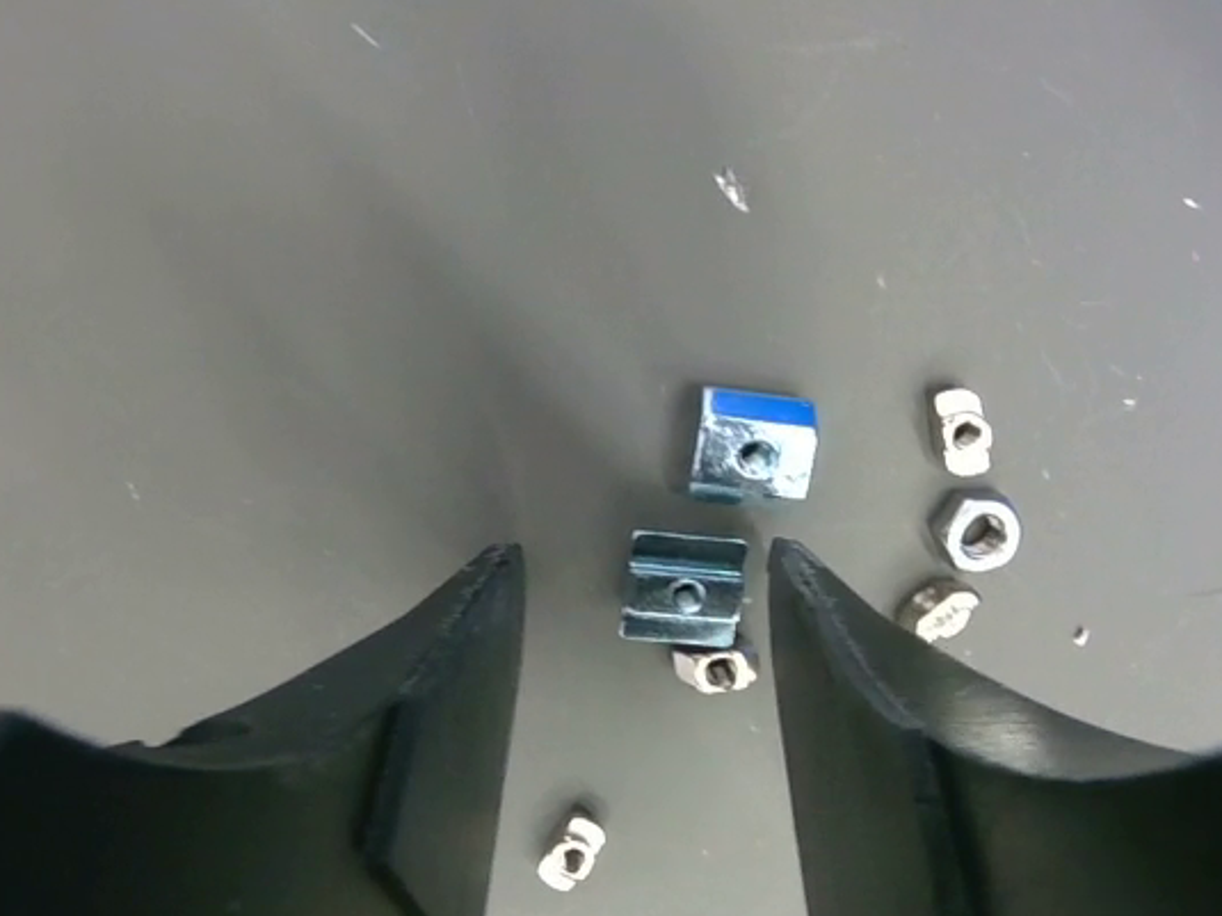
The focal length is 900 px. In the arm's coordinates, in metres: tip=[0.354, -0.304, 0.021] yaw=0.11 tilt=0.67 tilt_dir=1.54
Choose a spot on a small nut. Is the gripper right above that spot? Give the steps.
Small nut: pixel (974, 526)
Where the gripper would land: (643, 564)
Gap right in the picture ≈ 0.060 m
Gap up in the picture ≈ 0.003 m
Picture right, in the arm's axes = (cos(yaw), sin(yaw)) = (cos(0.11), sin(0.11)) = (0.994, 0.110)
Picture up, in the arm's axes = (-sin(yaw), cos(yaw)) = (-0.110, 0.994)
Move = gap right × picture right + gap up × picture up = 0.060 × (0.994, 0.110) + 0.003 × (-0.110, 0.994) = (0.059, 0.010) m
Target = tip + move = (0.354, -0.304) + (0.059, 0.010) = (0.413, -0.294) m
Distance to move = √(0.059² + 0.010²) = 0.060 m
Lined up (within 0.02 m)? 0.060 ≥ 0.02, so no
